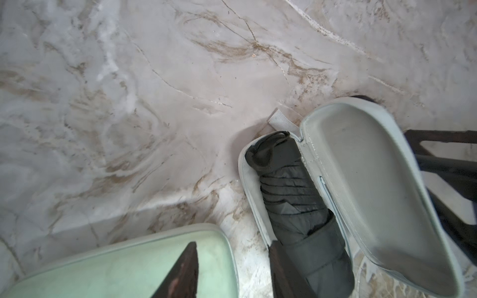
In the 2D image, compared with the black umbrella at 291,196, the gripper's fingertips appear lower.
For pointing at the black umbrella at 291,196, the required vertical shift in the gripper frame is down.
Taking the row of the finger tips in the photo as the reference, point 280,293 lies below it.
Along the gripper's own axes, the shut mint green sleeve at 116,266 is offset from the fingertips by 0.093 metres left, 0.043 metres down and 0.017 metres forward.
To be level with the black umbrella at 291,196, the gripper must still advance 0.067 metres.
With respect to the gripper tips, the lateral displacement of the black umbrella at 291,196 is 0.055 metres right.
